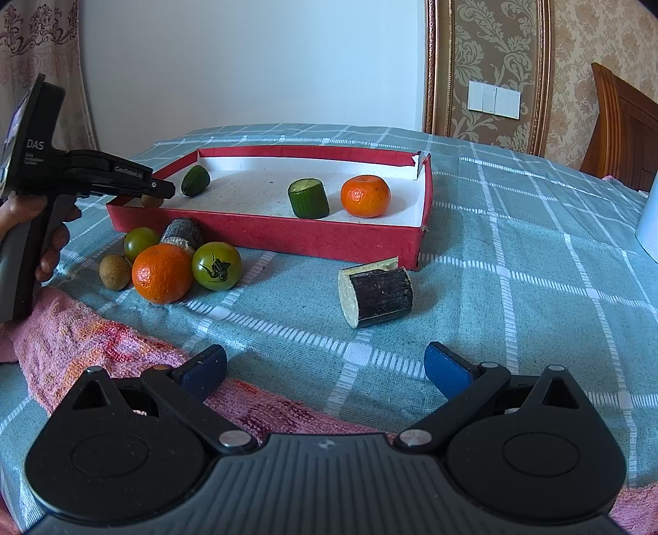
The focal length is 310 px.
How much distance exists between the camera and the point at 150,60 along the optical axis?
725 mm

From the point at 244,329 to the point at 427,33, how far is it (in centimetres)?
84.5

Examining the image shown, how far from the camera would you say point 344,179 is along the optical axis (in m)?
0.341

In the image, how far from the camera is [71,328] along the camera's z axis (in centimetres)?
14.3

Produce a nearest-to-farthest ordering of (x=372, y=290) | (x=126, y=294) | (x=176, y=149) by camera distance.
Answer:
(x=372, y=290) → (x=126, y=294) → (x=176, y=149)

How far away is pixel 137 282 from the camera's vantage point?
0.566 feet

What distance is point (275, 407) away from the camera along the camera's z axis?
0.118m

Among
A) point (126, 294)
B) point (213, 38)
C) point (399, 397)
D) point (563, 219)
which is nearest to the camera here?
point (399, 397)

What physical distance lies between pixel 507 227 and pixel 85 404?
0.327m

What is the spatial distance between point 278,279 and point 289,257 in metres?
0.025

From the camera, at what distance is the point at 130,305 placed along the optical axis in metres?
0.188

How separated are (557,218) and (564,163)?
2.677ft

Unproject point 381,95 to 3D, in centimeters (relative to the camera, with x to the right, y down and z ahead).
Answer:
(16.1, -52.6, 78.7)

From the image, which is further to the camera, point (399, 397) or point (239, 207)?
point (239, 207)

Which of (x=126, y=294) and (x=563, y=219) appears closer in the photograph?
(x=126, y=294)

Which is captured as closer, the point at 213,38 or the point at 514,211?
the point at 514,211

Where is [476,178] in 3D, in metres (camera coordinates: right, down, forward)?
(0.204, -0.129, 0.367)

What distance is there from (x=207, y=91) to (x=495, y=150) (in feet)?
2.773

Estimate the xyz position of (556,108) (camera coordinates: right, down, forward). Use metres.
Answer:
(0.749, -0.540, 0.678)

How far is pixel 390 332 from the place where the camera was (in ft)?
0.547

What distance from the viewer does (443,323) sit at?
0.171m

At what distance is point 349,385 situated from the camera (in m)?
0.141

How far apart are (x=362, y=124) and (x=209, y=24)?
0.600 meters
